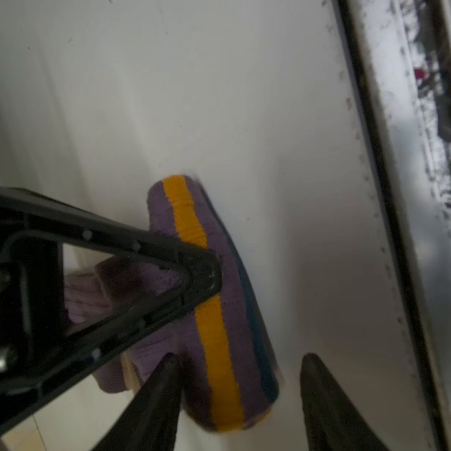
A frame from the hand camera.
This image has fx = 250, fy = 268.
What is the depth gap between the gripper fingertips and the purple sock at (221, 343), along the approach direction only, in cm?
0.6
